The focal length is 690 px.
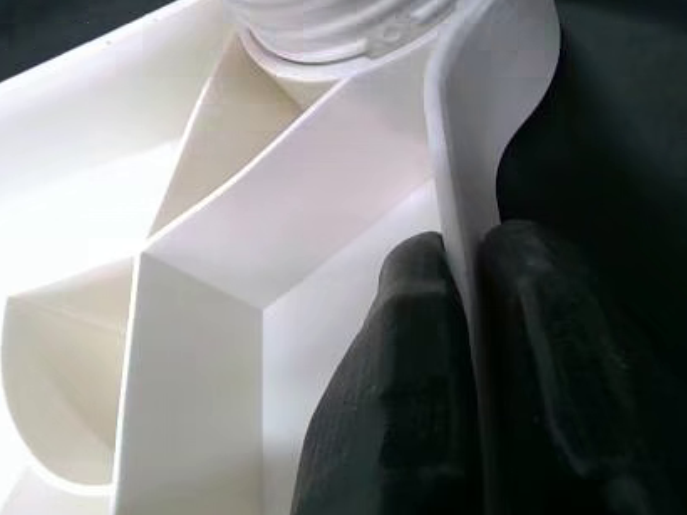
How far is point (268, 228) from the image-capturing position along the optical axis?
0.458 ft

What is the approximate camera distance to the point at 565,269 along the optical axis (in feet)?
0.237

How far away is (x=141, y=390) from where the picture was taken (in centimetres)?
12.6

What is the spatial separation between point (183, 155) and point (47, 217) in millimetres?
76

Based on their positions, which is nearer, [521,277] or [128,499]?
[521,277]

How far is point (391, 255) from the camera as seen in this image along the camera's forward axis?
0.092 m

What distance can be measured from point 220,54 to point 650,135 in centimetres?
9.4

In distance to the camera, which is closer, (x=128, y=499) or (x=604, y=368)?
(x=604, y=368)

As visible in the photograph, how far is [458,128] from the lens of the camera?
0.101m

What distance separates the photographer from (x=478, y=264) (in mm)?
85

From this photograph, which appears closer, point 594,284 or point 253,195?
point 594,284

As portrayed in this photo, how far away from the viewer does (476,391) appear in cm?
7.0

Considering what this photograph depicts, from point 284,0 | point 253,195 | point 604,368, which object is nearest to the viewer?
point 604,368

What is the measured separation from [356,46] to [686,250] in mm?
63

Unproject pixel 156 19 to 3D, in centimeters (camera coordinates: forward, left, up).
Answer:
(15.0, 4.0, 5.2)

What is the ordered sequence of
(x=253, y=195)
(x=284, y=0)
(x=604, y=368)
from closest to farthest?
(x=604, y=368) → (x=284, y=0) → (x=253, y=195)

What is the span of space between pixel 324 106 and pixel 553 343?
0.229 ft

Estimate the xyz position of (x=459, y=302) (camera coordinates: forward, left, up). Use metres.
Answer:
(0.076, -0.013, -0.005)

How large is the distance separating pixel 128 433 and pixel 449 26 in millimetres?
84

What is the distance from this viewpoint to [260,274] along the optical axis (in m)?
0.149

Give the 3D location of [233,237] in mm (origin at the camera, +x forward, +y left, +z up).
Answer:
(140, 22, 4)

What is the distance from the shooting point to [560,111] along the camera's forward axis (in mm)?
124
